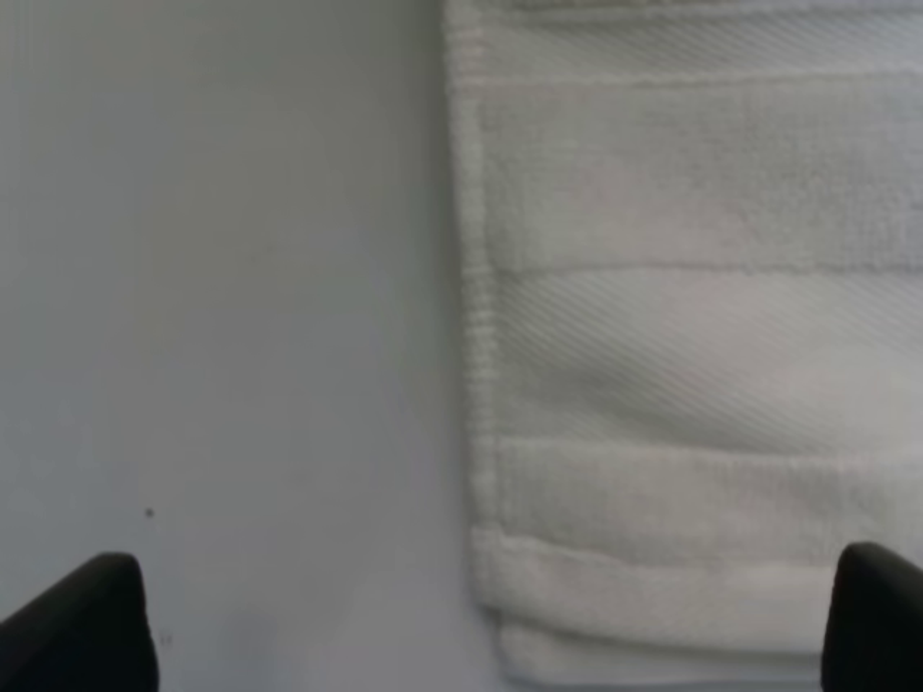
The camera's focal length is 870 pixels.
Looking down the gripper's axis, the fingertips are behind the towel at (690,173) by 42 mm.
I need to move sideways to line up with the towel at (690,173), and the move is 33 mm right.
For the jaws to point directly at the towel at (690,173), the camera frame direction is up.
